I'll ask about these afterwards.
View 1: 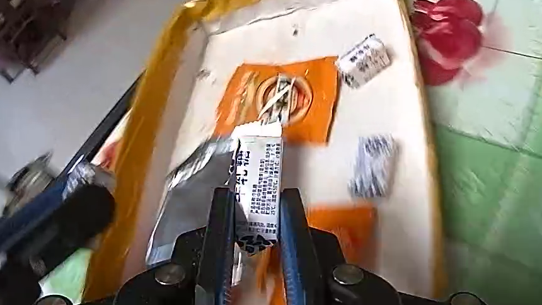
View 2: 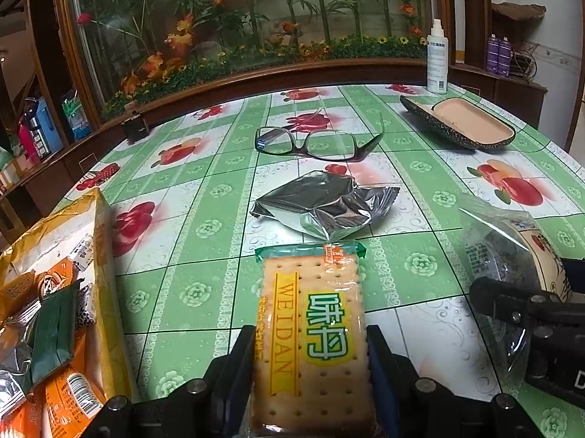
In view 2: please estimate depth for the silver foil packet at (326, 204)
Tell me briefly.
About 18.1 centimeters from the camera.
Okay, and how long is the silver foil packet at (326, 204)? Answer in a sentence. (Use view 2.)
It comes to about 8.5 centimeters.
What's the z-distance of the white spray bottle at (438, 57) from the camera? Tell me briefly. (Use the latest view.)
Roughly 42.0 centimeters from the viewpoint.
